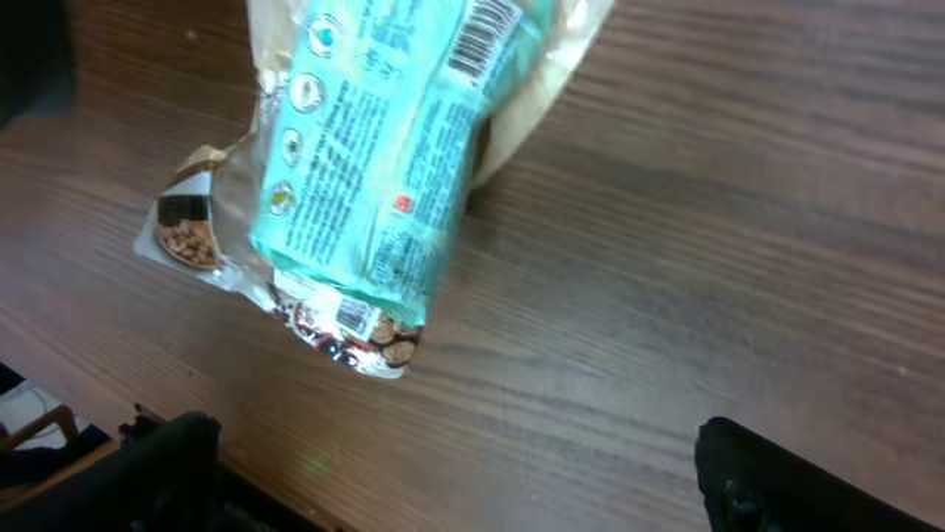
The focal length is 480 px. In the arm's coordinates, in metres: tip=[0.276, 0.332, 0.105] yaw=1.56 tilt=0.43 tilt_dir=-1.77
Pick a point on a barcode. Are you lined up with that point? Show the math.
Barcode: at (480, 34)
Spot straight below the gripper: (585, 262)
Error right in the picture ≈ -0.032 m
Error up in the picture ≈ 0.081 m
Picture right, in the arm's axes = (cos(yaw), sin(yaw)) = (cos(1.56), sin(1.56)) = (0.011, 1.000)
Picture up, in the arm's axes = (-sin(yaw), cos(yaw)) = (-1.000, 0.011)
Move = error right × picture right + error up × picture up = -0.032 × (0.011, 1.000) + 0.081 × (-1.000, 0.011) = (-0.081, -0.031) m
Goal = tip + move = (0.276, 0.332) + (-0.081, -0.031) = (0.195, 0.301) m
Distance to move = √((-0.081)² + (-0.031)²) = 0.087 m
Lined up (within 0.02 m)? 0.087 ≥ 0.02, so no
